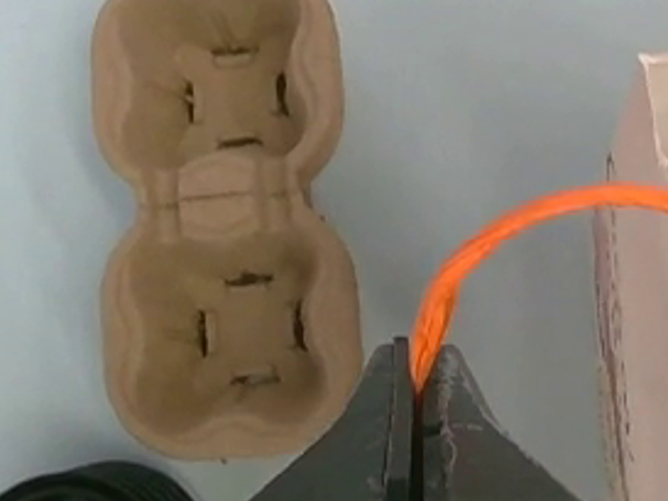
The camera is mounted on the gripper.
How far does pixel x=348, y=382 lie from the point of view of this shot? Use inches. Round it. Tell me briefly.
Relative to the camera, pixel x=348, y=382 sits at a depth of 15 inches.

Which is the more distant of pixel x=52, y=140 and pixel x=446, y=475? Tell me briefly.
Measured from the camera, the farther of pixel x=52, y=140 and pixel x=446, y=475 is pixel x=52, y=140.

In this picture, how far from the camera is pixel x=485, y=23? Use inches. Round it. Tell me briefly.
From where the picture was taken, pixel x=485, y=23 is about 18 inches away.

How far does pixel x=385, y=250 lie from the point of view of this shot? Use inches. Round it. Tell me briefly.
The depth of pixel x=385, y=250 is 18 inches.

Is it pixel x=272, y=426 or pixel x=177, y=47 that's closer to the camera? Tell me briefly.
Comparing pixel x=272, y=426 and pixel x=177, y=47, the smaller distance from the camera belongs to pixel x=272, y=426.

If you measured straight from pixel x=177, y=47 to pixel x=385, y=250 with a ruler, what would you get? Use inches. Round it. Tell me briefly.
The direct distance between pixel x=177, y=47 and pixel x=385, y=250 works out to 5 inches.

